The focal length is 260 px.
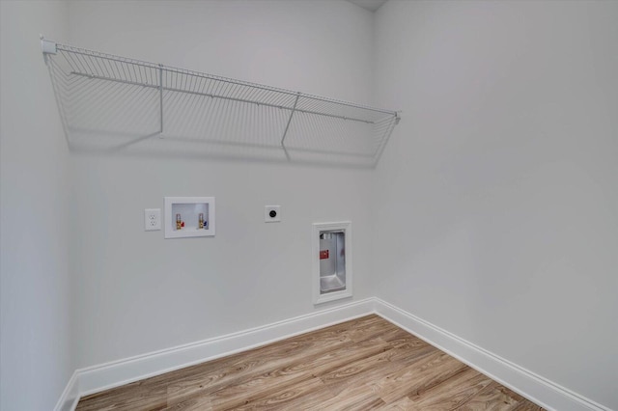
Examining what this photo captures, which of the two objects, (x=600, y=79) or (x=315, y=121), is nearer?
(x=600, y=79)

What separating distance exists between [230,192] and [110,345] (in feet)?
3.55

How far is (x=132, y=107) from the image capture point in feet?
4.78

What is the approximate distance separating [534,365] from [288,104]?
212 cm

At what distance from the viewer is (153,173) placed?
1.51 metres

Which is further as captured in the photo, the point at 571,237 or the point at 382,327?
the point at 382,327

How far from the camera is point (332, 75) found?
2.10 m

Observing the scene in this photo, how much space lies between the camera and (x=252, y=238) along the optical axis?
5.90 feet

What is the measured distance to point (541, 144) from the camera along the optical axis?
1289mm

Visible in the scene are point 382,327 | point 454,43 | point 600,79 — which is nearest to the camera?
point 600,79

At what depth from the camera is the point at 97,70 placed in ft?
4.58

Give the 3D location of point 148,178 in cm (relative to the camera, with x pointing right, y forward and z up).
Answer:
(-93, 150, 16)

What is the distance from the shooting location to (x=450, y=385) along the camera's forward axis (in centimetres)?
145

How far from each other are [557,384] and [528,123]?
4.25ft

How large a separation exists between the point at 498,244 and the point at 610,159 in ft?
1.95

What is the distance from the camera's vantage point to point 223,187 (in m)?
1.70

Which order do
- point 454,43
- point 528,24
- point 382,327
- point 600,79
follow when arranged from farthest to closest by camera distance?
1. point 382,327
2. point 454,43
3. point 528,24
4. point 600,79

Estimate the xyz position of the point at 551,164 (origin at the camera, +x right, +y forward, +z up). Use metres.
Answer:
(1.18, 1.25, 0.20)

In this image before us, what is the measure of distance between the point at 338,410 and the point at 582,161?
164 centimetres

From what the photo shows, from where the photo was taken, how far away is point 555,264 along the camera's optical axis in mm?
1253

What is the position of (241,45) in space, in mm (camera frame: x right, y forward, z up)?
(-452, 1737, 1075)

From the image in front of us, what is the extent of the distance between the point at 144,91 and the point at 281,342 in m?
1.85

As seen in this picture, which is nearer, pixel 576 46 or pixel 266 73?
pixel 576 46
